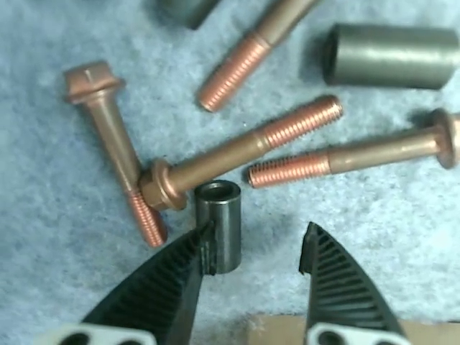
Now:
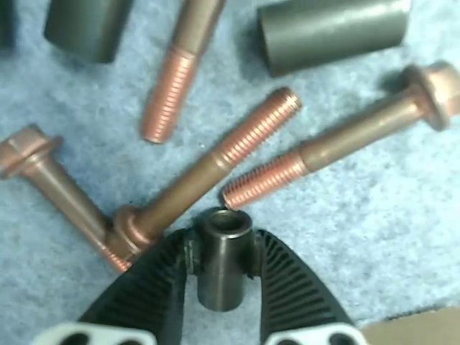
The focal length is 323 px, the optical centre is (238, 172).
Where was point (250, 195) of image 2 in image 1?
[274, 179]
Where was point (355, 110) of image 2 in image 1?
[383, 132]
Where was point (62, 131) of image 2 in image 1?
[126, 76]
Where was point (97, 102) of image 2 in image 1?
[168, 59]
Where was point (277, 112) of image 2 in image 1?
[321, 114]
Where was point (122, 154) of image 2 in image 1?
[172, 112]
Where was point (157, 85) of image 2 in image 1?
[227, 61]
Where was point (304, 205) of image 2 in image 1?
[314, 200]
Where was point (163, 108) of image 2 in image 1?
[226, 82]
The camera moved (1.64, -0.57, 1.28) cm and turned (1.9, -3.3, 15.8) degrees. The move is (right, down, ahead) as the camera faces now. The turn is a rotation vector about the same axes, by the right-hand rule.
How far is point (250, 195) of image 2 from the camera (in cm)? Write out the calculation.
Same point in image 1: (274, 179)
Lens distortion: small
Without the rotation = (274, 179) rotated by (-1.9, 3.3, -15.8) degrees = (295, 177)
Parallax in x = 295 - 250 = 45 px
Pixels from centre = 295 - 238 = 57 px
Depth = (focal length × move right - pixels from centre × move ahead) / parallax = (323 × 1.64 - 57 × 1.28) / 45 = (529.72 - 72.96) / 45 = 456.76 / 45 = 10.2 cm
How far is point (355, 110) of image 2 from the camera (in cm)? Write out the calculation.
Same point in image 1: (383, 132)
Lens distortion: small
Without the rotation = (383, 132) rotated by (-1.9, 3.3, -15.8) degrees = (389, 100)
Parallax in x = 389 - 355 = 34 px
Pixels from centre = 389 - 238 = 151 px
Depth = (focal length × move right - pixels from centre × move ahead) / parallax = (323 × 1.64 - 151 × 1.28) / 34 = (529.72 - 193.28) / 34 = 336.44 / 34 = 9.9 cm
